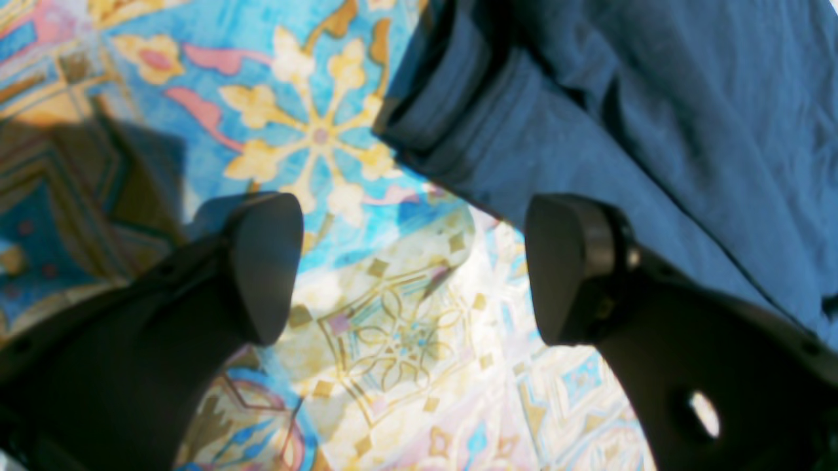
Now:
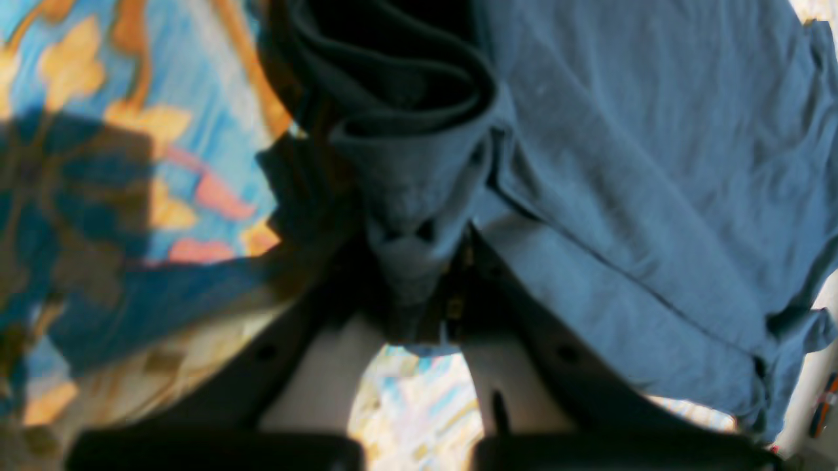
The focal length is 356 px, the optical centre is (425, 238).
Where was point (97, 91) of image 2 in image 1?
[360, 87]
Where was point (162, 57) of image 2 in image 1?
[394, 65]
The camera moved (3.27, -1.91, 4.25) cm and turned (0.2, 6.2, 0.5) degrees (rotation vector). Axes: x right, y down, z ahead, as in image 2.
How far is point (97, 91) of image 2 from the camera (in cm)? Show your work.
Same point in image 1: (360, 87)
Lens distortion: small
Without the rotation = (360, 87) rotated by (-0.2, -6.2, -0.5) degrees = (318, 85)
Shift in x = 318 − 97 = 221 px
Pixels from centre = 318 − 425 = -107 px
Depth = (focal length × move right − pixels from centre × move ahead) ÷ shift = (356 × 3.27 − (-107) × 4.25) ÷ 221 = (1164.12 − (-454.75)) ÷ 221 = 1618.87 ÷ 221 = 7.3 cm
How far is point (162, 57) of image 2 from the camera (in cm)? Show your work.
Same point in image 1: (394, 65)
Lens distortion: small
Without the rotation = (394, 65) rotated by (-0.2, -6.2, -0.5) degrees = (353, 64)
Shift in x = 353 − 162 = 191 px
Pixels from centre = 353 − 425 = -72 px
Depth = (focal length × move right − pixels from centre × move ahead) ÷ shift = (356 × 3.27 − (-72) × 4.25) ÷ 191 = (1164.12 − (-306)) ÷ 191 = 1470.12 ÷ 191 = 7.7 cm
